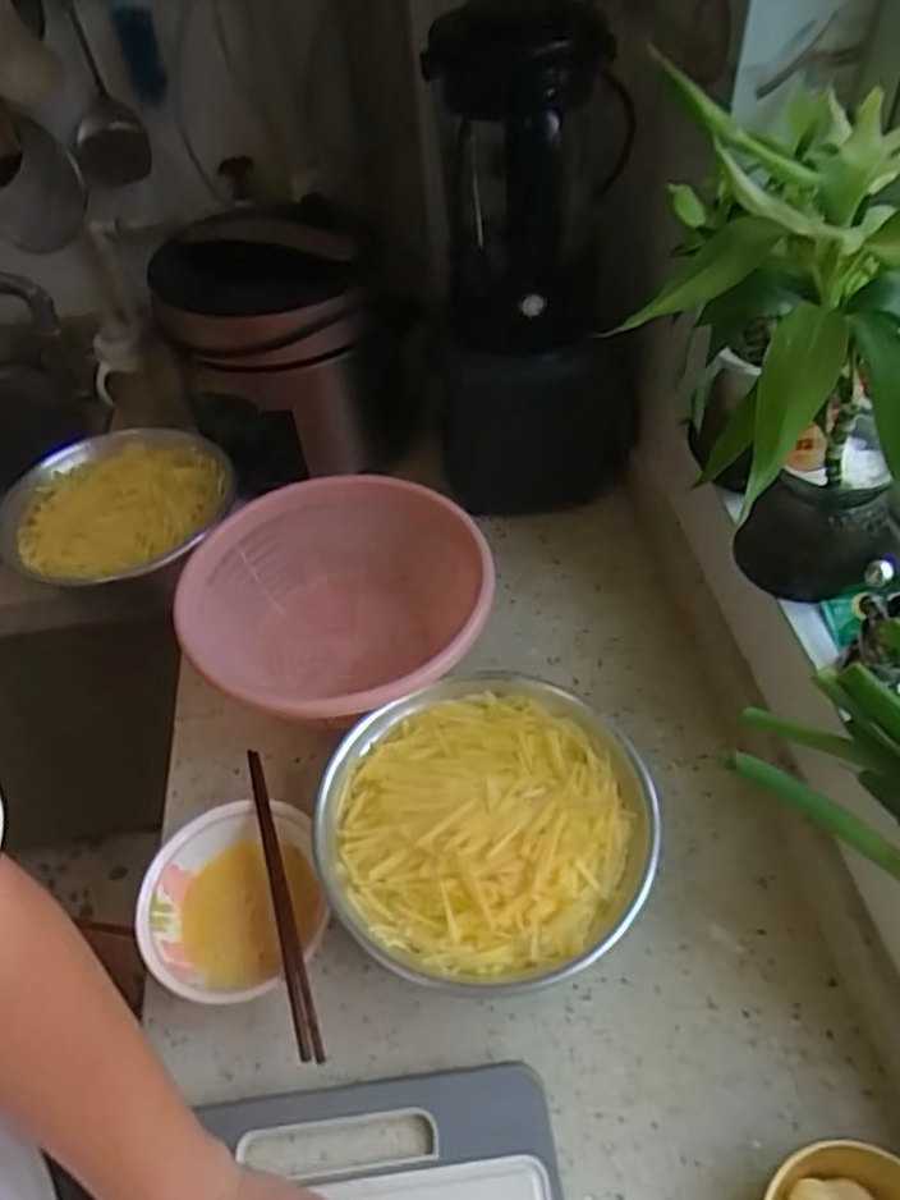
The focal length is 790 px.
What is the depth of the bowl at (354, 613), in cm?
76.8
